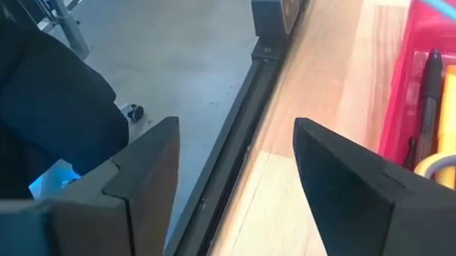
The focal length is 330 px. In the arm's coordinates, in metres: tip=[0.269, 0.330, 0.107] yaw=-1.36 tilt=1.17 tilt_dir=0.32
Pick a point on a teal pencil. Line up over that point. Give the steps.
Teal pencil: at (440, 2)
Going straight down, the gripper lands at: (276, 250)
Gap right in the picture ≈ 0.150 m
Gap up in the picture ≈ 0.155 m
Picture right, in the arm's axes = (cos(yaw), sin(yaw)) = (cos(-1.36), sin(-1.36)) = (0.209, -0.978)
Picture up, in the arm's axes = (-sin(yaw), cos(yaw)) = (0.978, 0.209)
Move = gap right × picture right + gap up × picture up = 0.150 × (0.209, -0.978) + 0.155 × (0.978, 0.209) = (0.183, -0.114) m
Target = tip + move = (0.269, 0.330) + (0.183, -0.114) = (0.452, 0.216) m
Distance to move = √(0.183² + (-0.114)²) = 0.216 m
Already lined up (within 0.02 m)? 0.216 ≥ 0.02, so no
